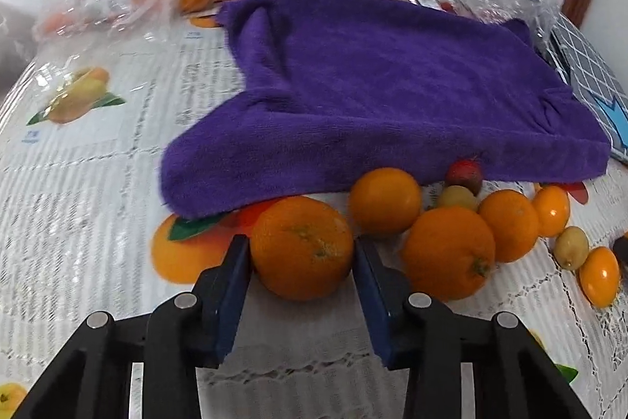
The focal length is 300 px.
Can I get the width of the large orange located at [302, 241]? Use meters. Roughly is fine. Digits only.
0.04
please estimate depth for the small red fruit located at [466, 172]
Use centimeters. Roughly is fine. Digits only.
15
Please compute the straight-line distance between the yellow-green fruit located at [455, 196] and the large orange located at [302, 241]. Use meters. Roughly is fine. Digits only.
0.09
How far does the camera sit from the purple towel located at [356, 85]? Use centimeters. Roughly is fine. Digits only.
22
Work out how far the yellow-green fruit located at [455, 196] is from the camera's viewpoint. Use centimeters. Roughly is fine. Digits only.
14
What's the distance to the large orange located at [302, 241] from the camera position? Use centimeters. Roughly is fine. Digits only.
10
